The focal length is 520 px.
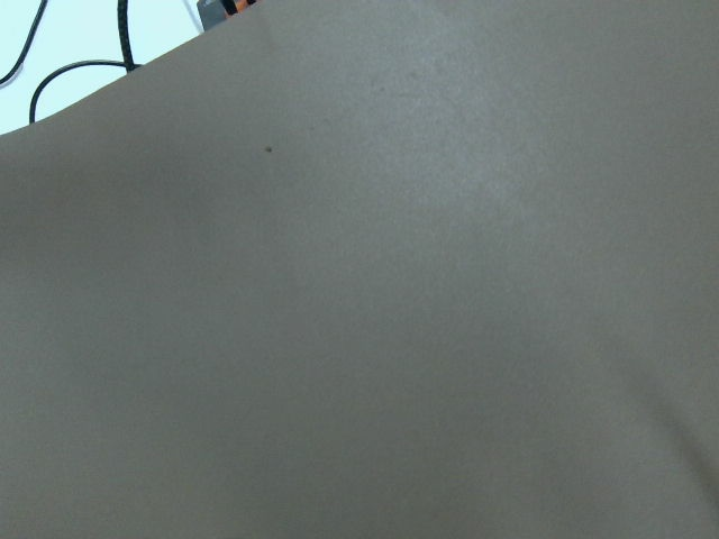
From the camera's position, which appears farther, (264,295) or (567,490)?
(264,295)

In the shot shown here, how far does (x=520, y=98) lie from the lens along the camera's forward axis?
0.235 metres

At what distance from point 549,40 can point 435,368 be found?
160mm

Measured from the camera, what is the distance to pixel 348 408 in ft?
0.706

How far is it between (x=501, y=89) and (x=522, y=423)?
0.483 ft

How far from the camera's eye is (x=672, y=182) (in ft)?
0.709

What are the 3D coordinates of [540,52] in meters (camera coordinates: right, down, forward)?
(0.083, -0.100, 0.239)

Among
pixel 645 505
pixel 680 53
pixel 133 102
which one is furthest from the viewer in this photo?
pixel 133 102

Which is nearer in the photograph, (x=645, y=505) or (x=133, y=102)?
(x=645, y=505)

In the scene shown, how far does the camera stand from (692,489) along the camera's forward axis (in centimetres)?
18.8

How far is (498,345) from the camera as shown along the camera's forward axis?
21.1 centimetres

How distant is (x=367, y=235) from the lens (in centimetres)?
23.2

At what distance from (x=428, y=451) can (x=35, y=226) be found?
22.1 centimetres

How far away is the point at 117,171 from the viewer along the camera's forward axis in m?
0.262

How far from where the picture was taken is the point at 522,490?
0.198 metres

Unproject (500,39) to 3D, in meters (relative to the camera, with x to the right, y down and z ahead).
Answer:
(0.066, -0.107, 0.244)

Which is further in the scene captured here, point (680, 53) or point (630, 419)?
point (680, 53)

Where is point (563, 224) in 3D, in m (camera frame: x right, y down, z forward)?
(0.085, -0.018, 0.218)

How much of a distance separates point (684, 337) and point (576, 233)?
57 millimetres

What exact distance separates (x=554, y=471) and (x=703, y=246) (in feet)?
0.354

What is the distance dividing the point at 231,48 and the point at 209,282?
0.405ft

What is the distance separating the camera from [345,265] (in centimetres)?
23.0

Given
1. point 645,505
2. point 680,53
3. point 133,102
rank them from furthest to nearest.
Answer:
point 133,102 → point 680,53 → point 645,505
